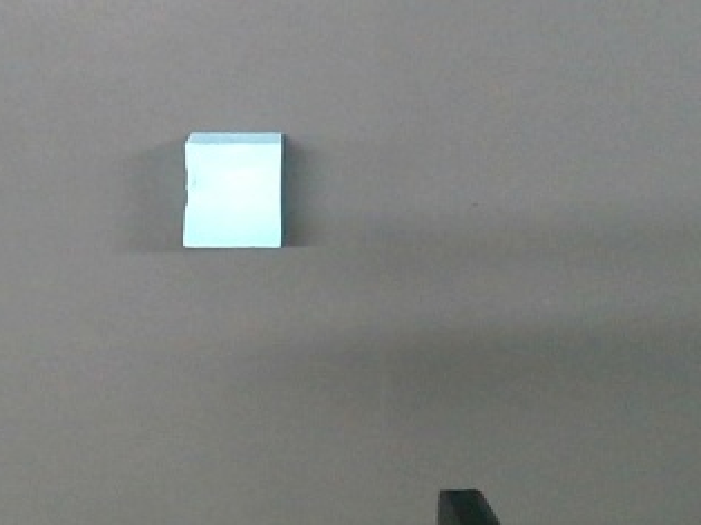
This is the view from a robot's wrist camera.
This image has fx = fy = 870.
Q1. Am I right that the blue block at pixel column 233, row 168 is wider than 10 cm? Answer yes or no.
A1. no

